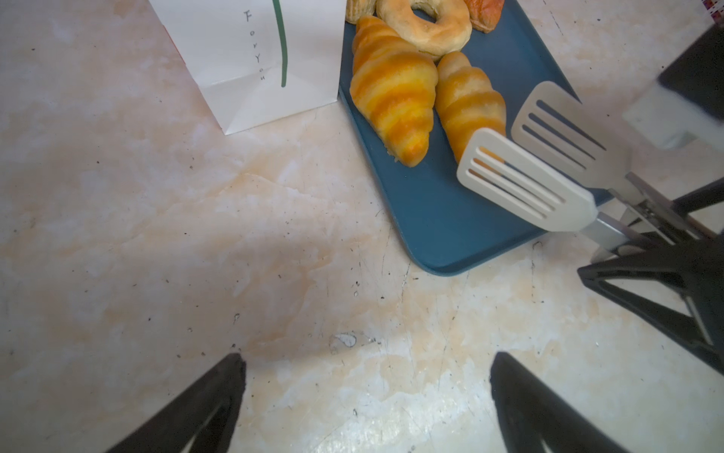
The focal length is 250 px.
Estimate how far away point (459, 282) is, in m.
0.228
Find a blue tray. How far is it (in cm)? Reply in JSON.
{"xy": [456, 230], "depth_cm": 23.8}
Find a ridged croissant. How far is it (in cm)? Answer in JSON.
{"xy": [393, 73], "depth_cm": 21.2}
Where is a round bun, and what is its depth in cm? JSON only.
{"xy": [438, 38], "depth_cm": 25.7}
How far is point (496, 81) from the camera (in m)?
0.295
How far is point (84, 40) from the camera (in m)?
0.227
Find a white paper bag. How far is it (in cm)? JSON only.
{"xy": [260, 51], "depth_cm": 17.3}
